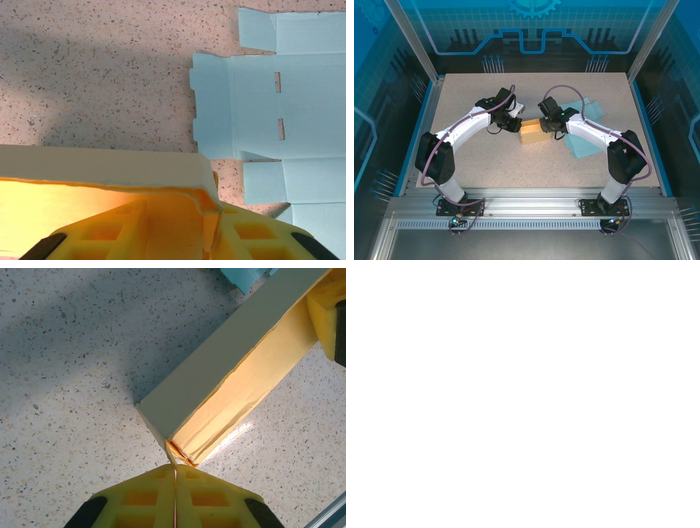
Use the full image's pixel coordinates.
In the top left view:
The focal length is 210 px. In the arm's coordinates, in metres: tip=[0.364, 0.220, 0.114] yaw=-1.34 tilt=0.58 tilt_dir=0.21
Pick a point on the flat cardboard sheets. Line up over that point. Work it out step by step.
Flat cardboard sheets: pixel (303, 97)
Spot straight below the gripper: (176, 210)
Gap right in the image ≈ 0.122 m
Gap up in the image ≈ 0.078 m
Image right, in the arm's axes = (cos(yaw), sin(yaw)) = (cos(-1.34), sin(-1.34)) = (0.229, -0.973)
Image up, in the arm's axes = (-sin(yaw), cos(yaw)) = (0.973, 0.229)
Move = gap right × image right + gap up × image up = 0.122 × (0.229, -0.973) + 0.078 × (0.973, 0.229) = (0.104, -0.101) m
Target = tip + move = (0.364, 0.220) + (0.104, -0.101) = (0.468, 0.119) m
Distance to move = √(0.104² + (-0.101)²) = 0.145 m
Lined up already (within 0.02 m)? 0.145 ≥ 0.02, so no
